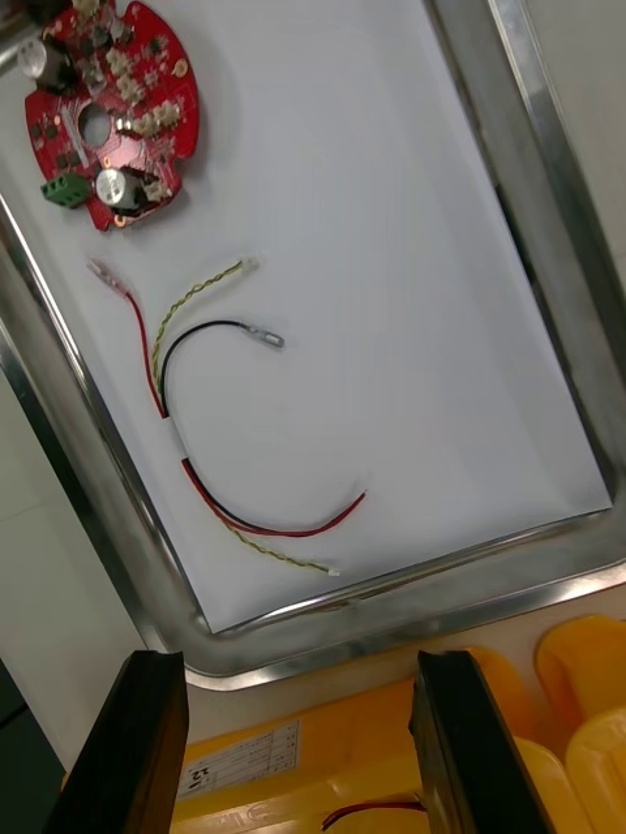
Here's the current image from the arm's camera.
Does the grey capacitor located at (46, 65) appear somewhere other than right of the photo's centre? Yes
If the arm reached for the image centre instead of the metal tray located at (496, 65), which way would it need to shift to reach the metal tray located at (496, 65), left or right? Right
